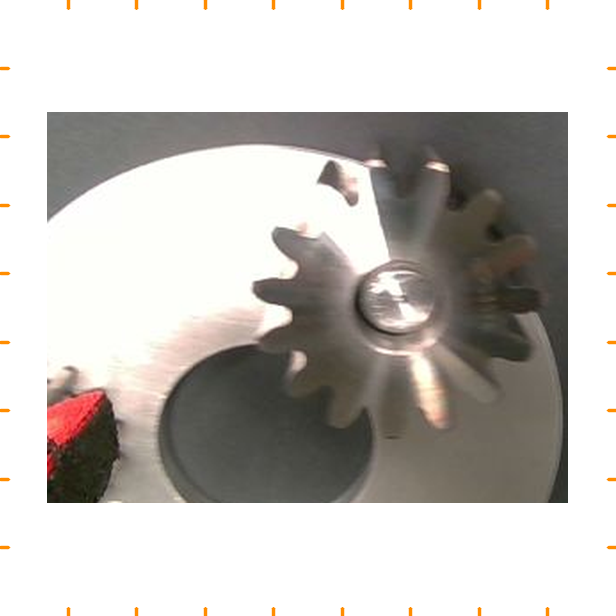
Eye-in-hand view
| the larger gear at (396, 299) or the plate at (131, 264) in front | the larger gear |
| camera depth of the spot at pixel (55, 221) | 5.8 inches |
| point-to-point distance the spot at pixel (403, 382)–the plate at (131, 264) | 2.6 inches |
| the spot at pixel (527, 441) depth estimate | 6.3 inches |
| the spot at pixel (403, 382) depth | 4.6 inches |
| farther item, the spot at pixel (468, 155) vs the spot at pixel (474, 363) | the spot at pixel (468, 155) |
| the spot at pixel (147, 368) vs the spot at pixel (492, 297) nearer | the spot at pixel (492, 297) |
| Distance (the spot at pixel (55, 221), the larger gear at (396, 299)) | 3.0 inches |
